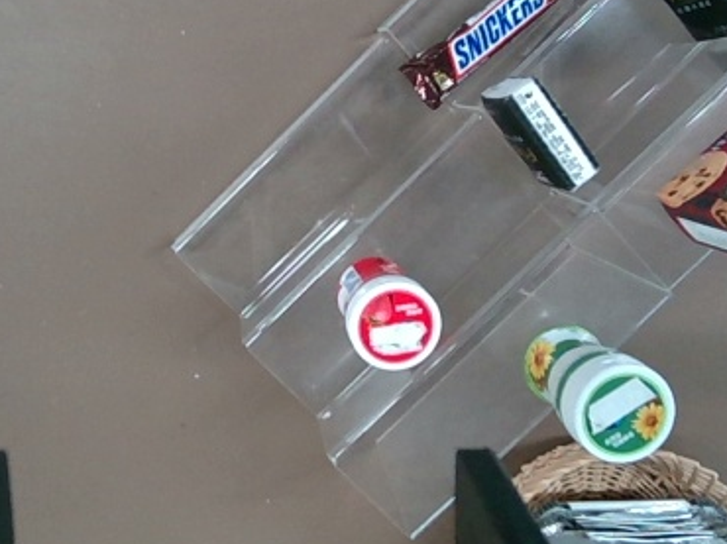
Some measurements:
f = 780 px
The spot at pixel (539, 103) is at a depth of 45.4 centimetres.
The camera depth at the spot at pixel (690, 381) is 66.5 centimetres.
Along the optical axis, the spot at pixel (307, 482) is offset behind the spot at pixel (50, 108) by 9.2 centimetres.
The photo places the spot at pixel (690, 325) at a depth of 65.5 centimetres.
